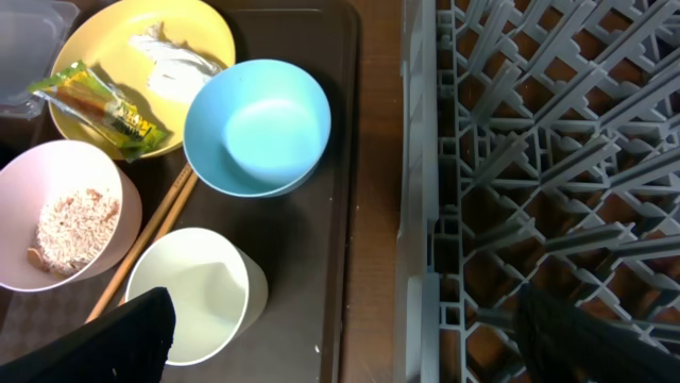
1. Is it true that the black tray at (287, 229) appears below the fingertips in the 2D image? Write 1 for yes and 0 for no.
0
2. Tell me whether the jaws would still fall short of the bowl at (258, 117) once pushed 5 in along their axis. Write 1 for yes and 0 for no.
1
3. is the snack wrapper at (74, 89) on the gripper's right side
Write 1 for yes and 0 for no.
0
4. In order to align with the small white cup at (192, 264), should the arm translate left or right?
left
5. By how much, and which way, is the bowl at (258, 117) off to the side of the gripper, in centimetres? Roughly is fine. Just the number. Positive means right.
-7
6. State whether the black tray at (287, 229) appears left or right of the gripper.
left
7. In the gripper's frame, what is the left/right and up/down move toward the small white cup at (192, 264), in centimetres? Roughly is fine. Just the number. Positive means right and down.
(-11, 8)
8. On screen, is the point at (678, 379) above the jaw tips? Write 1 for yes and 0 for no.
0
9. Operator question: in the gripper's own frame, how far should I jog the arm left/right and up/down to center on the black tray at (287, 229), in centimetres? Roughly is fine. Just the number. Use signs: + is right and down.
(-4, 8)
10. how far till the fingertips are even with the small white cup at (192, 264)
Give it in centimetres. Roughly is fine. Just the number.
14
